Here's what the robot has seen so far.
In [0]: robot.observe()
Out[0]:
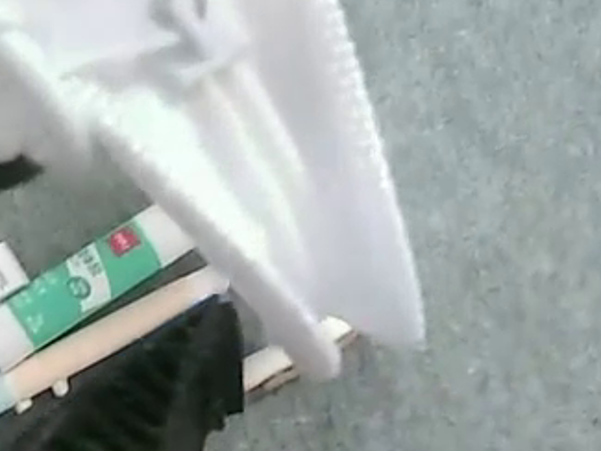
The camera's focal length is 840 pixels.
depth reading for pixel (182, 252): 28.5 centimeters
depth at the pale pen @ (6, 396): 25.8 centimeters
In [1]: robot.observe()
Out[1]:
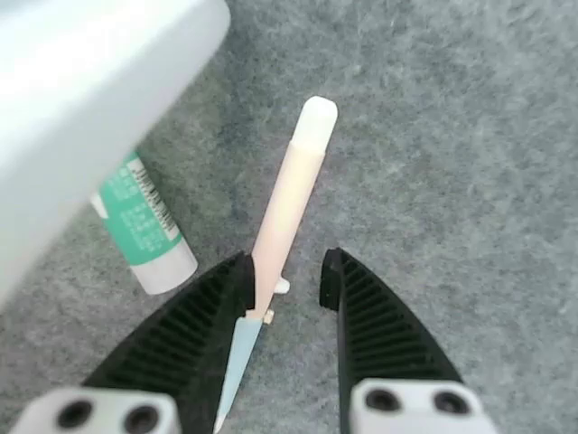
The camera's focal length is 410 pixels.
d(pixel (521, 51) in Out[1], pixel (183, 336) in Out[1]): 12.6 centimeters
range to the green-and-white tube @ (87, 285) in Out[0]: 26.4 centimeters
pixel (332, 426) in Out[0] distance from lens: 30.7 centimeters
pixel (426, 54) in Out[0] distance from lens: 33.1 centimeters
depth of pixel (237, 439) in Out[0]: 29.4 centimeters
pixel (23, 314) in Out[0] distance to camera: 25.5 centimeters
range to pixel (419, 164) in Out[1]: 13.7 centimeters
